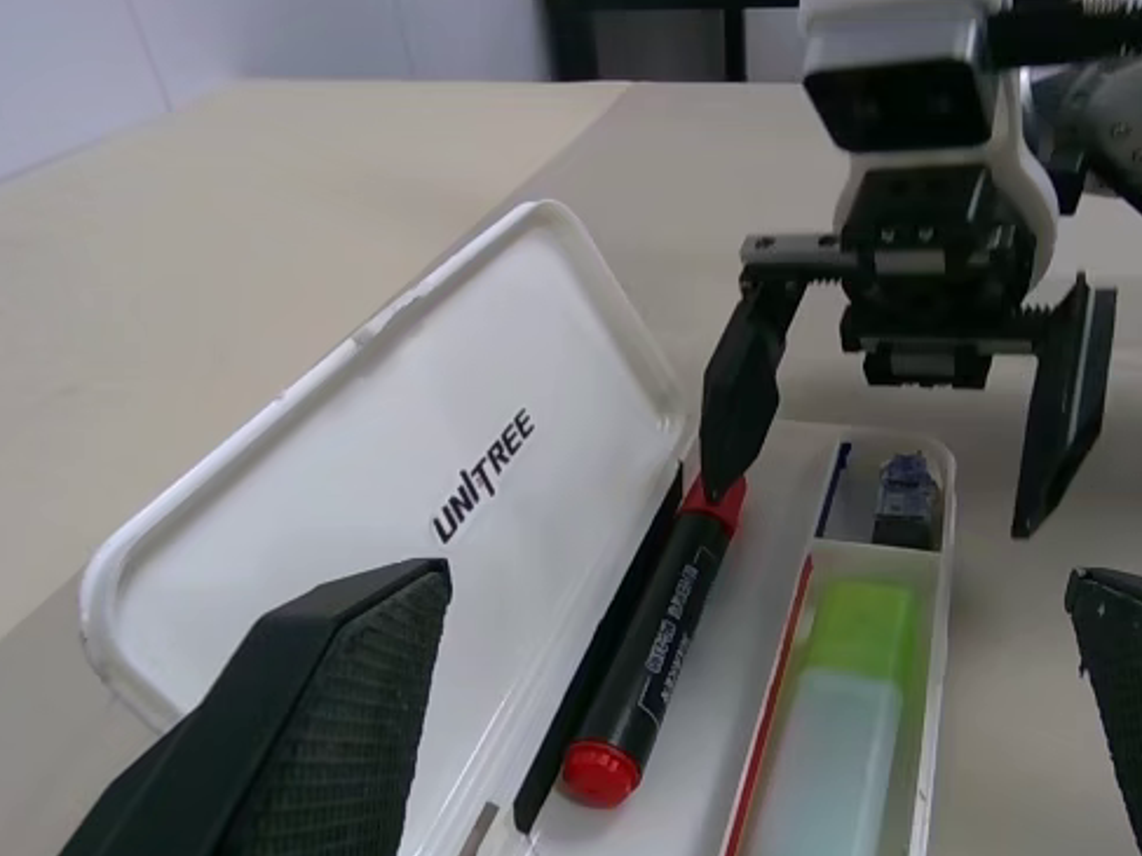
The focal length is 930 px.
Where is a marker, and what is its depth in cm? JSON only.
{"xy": [610, 749], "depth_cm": 20.4}
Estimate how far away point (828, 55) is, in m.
0.20
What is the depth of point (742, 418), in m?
0.26
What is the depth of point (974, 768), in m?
0.21
